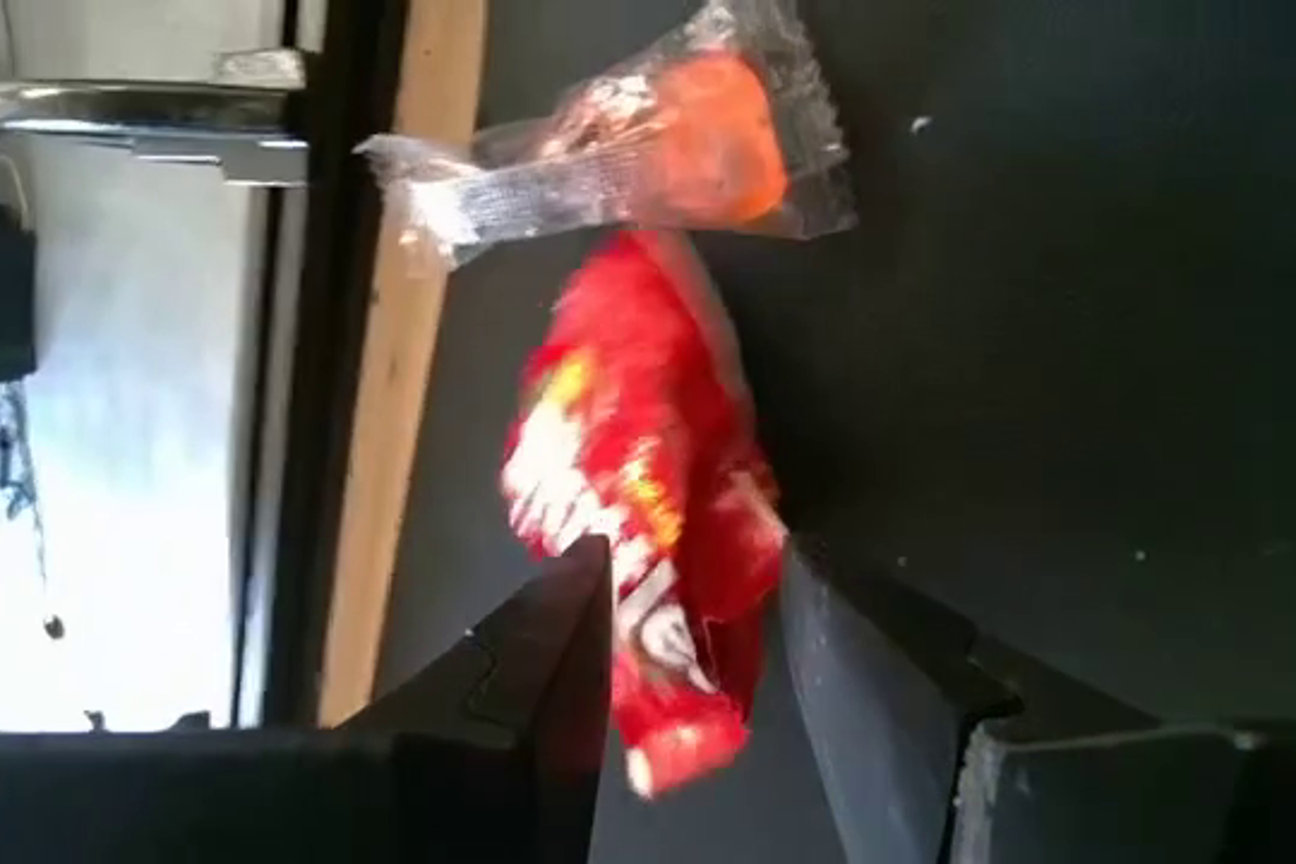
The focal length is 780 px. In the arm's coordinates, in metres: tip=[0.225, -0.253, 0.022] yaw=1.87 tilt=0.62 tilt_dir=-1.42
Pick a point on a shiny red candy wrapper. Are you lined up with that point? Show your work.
Shiny red candy wrapper: at (656, 541)
Going straight down, the gripper lands at: (717, 558)
Error right in the image ≈ -0.006 m
Error up in the image ≈ 0.003 m
Image right, in the arm's axes = (cos(yaw), sin(yaw)) = (cos(1.87), sin(1.87)) = (-0.295, 0.956)
Image up, in the arm's axes = (-sin(yaw), cos(yaw)) = (-0.956, -0.295)
Move = error right × image right + error up × image up = -0.006 × (-0.295, 0.956) + 0.003 × (-0.956, -0.295) = (-0.001, -0.007) m
Target = tip + move = (0.225, -0.253) + (-0.001, -0.007) = (0.224, -0.260) m
Length of the move = √((-0.001)² + (-0.007)²) = 0.007 m
Lined up (within 0.02 m)? 0.007 < 0.02, so yes
